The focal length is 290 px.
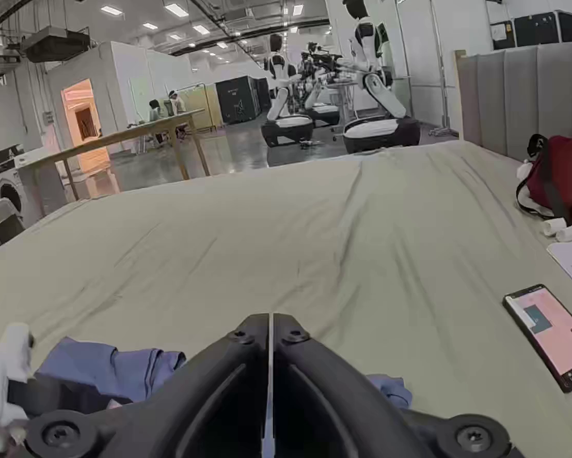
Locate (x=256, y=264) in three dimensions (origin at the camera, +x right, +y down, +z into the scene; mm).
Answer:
(-52, 66, 529)

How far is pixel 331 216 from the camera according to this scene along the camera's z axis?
0.660 m

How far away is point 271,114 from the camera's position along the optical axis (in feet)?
12.719

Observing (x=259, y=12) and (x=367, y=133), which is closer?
(x=367, y=133)

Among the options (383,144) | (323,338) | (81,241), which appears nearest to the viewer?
(323,338)

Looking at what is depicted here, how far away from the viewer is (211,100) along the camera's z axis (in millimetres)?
7379

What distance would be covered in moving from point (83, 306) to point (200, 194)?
617 mm

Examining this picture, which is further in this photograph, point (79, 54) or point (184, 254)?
point (79, 54)

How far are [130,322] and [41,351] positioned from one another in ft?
0.581

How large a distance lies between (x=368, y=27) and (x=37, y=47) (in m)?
6.912

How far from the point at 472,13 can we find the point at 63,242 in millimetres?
3260

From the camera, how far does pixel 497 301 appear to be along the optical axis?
0.325 meters

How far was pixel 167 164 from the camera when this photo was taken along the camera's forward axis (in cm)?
485.0

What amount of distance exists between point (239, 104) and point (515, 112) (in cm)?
791.2

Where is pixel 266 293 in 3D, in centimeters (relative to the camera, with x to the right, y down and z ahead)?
(-3.0, 10.1, 45.0)

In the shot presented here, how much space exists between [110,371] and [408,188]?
0.740 m

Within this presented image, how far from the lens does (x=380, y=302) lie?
38.8cm

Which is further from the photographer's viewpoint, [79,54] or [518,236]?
[79,54]

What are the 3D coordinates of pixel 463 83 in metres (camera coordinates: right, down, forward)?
(0.718, -0.551, 0.928)

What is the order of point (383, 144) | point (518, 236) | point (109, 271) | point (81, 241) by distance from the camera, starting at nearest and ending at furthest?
point (518, 236) < point (109, 271) < point (81, 241) < point (383, 144)

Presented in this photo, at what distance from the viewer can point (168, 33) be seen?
6806 millimetres

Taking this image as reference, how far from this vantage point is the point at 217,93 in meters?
7.388

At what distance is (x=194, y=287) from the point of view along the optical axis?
490 millimetres
